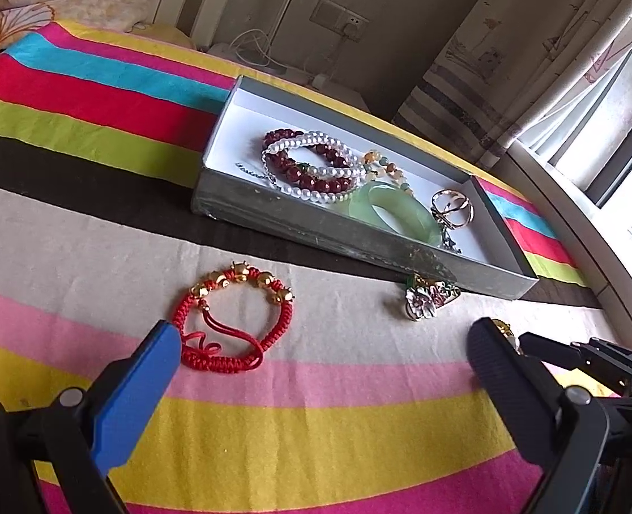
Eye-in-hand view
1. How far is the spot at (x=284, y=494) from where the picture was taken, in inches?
about 4.5 in
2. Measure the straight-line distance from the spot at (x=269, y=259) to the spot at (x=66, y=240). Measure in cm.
about 11.3 cm
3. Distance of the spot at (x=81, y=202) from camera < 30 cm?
yes
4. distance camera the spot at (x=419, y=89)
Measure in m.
about 0.845 m
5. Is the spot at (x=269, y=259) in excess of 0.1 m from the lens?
yes
